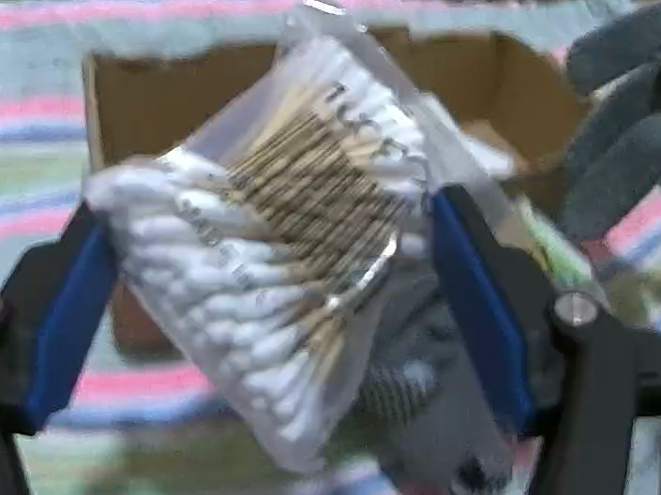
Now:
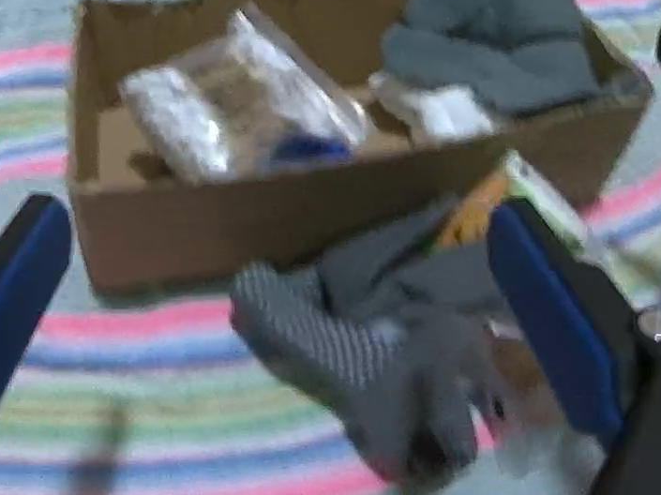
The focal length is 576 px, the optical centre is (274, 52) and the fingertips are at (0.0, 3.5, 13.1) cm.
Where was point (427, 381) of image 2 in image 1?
[466, 415]
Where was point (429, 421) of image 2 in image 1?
[474, 449]
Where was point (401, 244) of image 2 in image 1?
[428, 290]
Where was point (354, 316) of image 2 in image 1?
[386, 359]
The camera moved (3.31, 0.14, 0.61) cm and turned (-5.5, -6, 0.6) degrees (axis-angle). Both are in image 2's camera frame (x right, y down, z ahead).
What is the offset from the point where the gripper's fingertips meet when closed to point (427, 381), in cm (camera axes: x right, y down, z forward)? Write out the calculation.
Same point in image 1: (466, 415)
Lens distortion: too large to triangulate
Depth ≈ 15.0 cm
Right of the camera ≈ 4.7 cm
Down from the camera ≈ 10.0 cm
From the fingertips = (right, down, depth) - fingertips = (4.7, 10.0, 15.0) - (0.0, 3.5, 13.1) = (4.7, 6.5, 1.9) cm
Between the fingers? no
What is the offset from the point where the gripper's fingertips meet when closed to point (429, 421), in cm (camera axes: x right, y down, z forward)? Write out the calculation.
Same point in image 1: (474, 449)
Lens distortion: too large to triangulate
Depth ≈ 14.4 cm
Right of the camera ≈ 4.7 cm
Down from the camera ≈ 11.2 cm
From the fingertips = (right, down, depth) - fingertips = (4.7, 11.2, 14.4) - (0.0, 3.5, 13.1) = (4.7, 7.7, 1.3) cm
Between the fingers? no
